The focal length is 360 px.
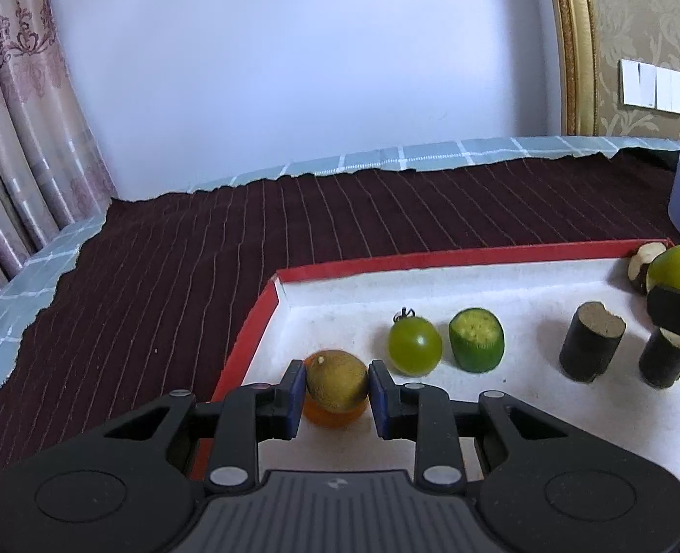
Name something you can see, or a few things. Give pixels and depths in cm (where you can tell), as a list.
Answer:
- brownish-green round fruit (338, 380)
- dark red striped cloth (170, 269): 36.4 cm
- blue checked cover (5, 294)
- orange fruit (335, 419)

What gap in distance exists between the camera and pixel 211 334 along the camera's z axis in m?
0.270

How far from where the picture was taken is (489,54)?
1.920 feet

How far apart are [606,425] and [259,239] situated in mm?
344

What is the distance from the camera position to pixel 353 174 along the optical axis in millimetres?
454

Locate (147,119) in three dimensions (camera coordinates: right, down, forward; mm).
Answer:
(-514, -423, 813)

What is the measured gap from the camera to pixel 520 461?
0.195ft

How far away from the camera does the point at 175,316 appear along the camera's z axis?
11.66 inches

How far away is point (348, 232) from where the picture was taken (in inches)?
13.71

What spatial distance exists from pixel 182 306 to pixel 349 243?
0.164m

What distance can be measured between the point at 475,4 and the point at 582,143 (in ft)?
1.144

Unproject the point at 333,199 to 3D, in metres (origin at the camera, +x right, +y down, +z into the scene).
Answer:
(-0.007, -0.088, 0.411)

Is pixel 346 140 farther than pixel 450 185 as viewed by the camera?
Yes

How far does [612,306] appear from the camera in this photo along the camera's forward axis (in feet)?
0.668

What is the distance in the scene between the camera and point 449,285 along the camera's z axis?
244mm

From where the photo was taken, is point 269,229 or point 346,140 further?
point 346,140

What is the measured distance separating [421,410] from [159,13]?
0.967m

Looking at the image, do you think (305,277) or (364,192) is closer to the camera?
(305,277)
